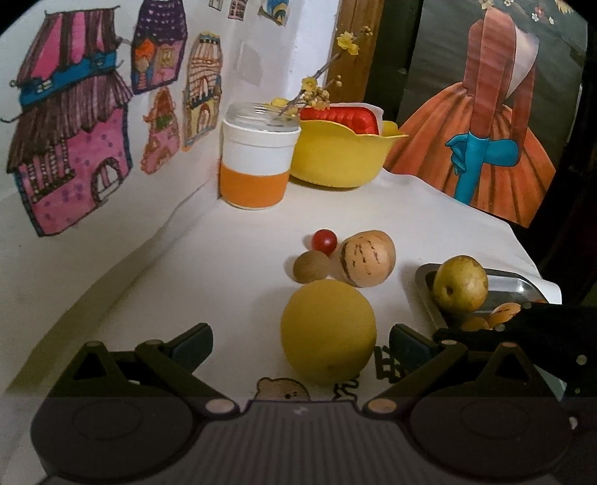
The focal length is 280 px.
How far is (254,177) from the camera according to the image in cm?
27.4

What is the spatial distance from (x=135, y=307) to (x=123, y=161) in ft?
0.327

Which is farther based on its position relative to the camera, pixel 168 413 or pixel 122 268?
pixel 122 268

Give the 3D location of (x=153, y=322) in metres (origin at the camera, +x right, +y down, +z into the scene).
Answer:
(-0.098, 0.043, 0.163)

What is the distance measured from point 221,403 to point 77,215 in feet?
0.409

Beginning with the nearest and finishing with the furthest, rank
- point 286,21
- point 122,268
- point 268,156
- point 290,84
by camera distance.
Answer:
point 122,268 < point 268,156 < point 286,21 < point 290,84

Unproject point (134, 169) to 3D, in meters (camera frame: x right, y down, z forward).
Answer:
(-0.102, -0.055, 0.142)

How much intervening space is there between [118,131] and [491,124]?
847mm

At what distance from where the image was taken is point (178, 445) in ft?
0.141

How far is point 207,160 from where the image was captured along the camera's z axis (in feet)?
0.849

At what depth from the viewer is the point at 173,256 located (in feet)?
0.712

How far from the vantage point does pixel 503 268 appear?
31.0cm

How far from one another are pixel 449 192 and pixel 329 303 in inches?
30.21

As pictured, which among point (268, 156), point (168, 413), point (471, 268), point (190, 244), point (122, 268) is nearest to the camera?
point (168, 413)

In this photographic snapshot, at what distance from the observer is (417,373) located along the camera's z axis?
7.9cm

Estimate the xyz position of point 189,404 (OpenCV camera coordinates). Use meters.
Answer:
(-0.029, 0.037, 0.060)

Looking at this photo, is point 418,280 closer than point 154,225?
No

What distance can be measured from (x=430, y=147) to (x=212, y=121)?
2.116ft

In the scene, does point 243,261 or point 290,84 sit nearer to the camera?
point 243,261

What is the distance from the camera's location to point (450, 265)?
0.204 meters

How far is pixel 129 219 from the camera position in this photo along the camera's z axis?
0.498ft

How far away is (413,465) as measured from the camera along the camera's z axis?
0.037 m

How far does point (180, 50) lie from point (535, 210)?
41.43 inches
